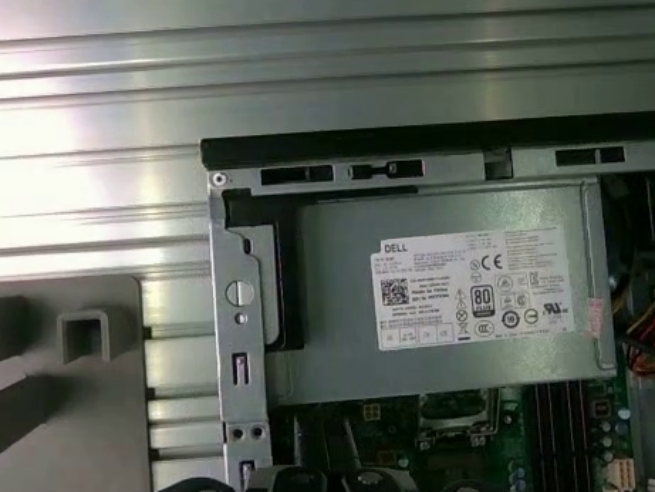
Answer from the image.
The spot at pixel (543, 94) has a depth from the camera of 16 in.
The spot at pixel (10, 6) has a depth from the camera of 14 in.
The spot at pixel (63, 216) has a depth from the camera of 14 in.
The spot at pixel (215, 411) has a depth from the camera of 15 in.
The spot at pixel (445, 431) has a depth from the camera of 14 in.
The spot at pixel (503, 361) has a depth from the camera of 9 in.
